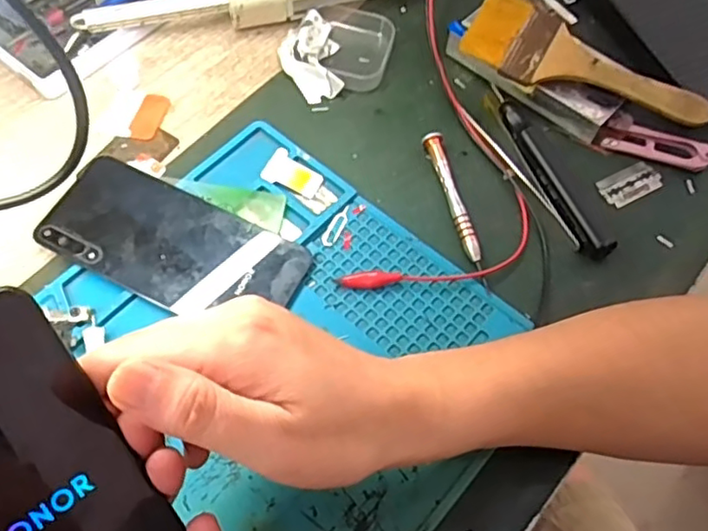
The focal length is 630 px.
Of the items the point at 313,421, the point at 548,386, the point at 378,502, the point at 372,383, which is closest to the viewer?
the point at 313,421

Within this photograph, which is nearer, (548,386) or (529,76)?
(548,386)

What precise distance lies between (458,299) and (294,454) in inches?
7.03

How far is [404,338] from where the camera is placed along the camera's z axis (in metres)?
0.36

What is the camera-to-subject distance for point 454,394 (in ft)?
0.85

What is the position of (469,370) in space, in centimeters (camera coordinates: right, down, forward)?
(5.0, 4.6, 26.9)

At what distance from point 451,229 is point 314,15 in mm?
193

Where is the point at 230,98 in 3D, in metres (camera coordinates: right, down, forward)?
(-0.086, -0.117, 0.444)

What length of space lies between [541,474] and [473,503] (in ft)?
0.13

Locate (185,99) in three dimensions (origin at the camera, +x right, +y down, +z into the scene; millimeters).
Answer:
(-118, -115, 441)

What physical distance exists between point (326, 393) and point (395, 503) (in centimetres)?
11.7

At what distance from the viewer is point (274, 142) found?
1.361 feet

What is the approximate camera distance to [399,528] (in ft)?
1.00

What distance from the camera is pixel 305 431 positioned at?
0.22 meters

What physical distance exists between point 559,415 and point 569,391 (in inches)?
0.46

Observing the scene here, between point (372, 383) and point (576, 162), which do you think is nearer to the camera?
point (372, 383)

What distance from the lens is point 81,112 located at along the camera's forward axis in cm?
24.2

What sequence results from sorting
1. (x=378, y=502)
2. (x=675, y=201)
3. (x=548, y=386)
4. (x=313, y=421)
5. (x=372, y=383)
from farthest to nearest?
1. (x=675, y=201)
2. (x=378, y=502)
3. (x=548, y=386)
4. (x=372, y=383)
5. (x=313, y=421)

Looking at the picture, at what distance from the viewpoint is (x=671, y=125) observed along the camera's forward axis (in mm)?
422

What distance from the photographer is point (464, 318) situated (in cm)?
36.4

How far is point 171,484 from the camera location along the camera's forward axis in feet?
0.78
